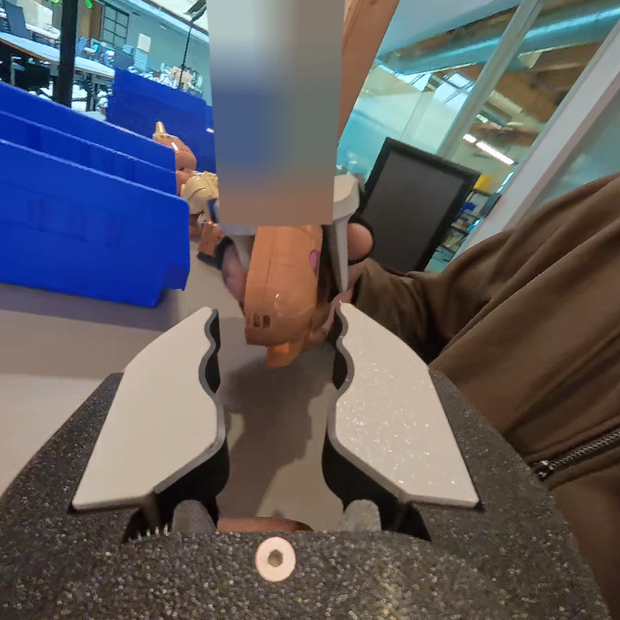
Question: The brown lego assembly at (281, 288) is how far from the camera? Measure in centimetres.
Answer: 10.7 cm

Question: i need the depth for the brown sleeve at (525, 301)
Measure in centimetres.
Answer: 28.1 cm

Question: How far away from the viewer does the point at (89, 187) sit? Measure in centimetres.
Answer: 20.8 cm

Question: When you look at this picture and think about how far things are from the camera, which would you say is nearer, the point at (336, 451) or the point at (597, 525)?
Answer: The point at (336, 451)

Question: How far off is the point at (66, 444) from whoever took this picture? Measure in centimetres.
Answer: 6.5 cm

